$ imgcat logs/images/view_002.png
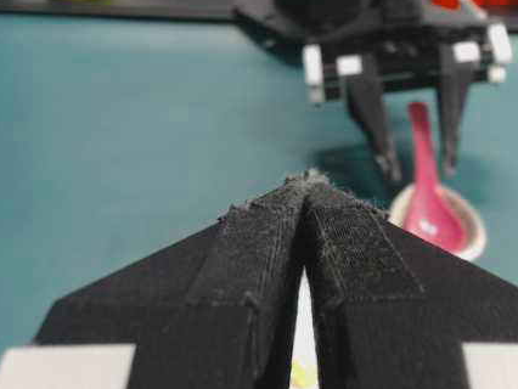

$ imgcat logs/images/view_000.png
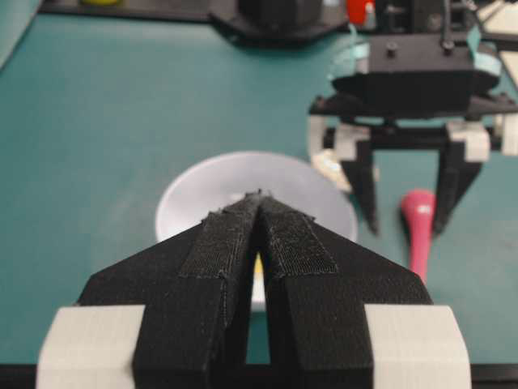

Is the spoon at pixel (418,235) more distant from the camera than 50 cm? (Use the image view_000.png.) nope
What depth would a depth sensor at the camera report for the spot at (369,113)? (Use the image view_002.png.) 37.2 cm
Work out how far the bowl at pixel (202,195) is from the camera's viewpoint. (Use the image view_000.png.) 31.4 cm
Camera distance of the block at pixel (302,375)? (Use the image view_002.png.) 30.2 cm
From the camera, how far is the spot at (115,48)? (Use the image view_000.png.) 50.0 cm
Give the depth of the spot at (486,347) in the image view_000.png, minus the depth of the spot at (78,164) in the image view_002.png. -15.8 cm
